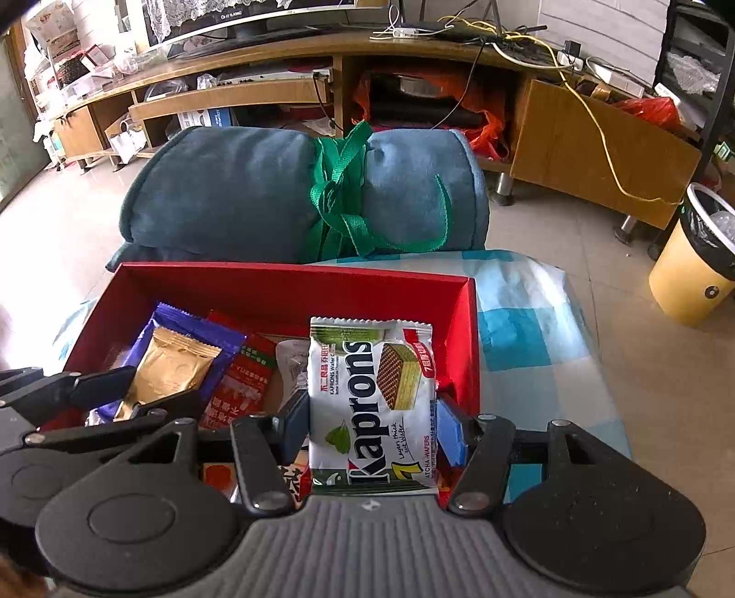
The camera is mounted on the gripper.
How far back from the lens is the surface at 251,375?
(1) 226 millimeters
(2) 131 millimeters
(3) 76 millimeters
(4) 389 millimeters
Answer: 1
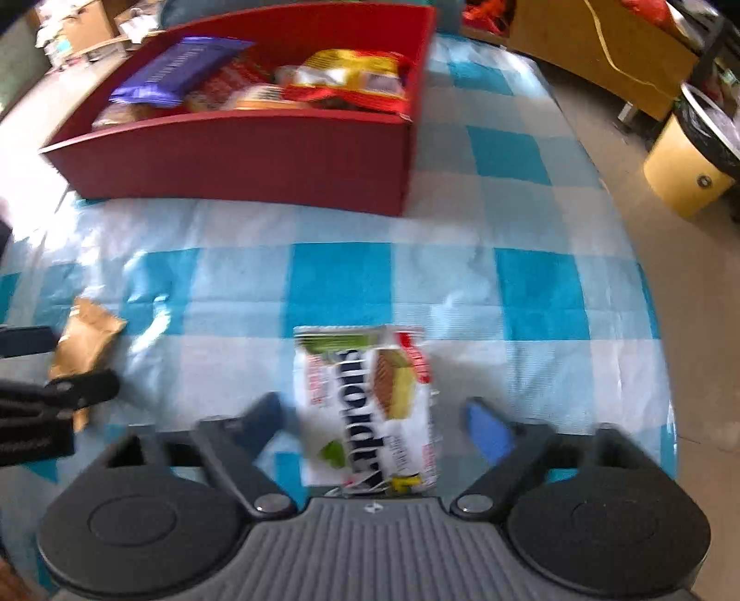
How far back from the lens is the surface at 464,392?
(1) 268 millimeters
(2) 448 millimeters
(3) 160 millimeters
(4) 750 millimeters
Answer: 3
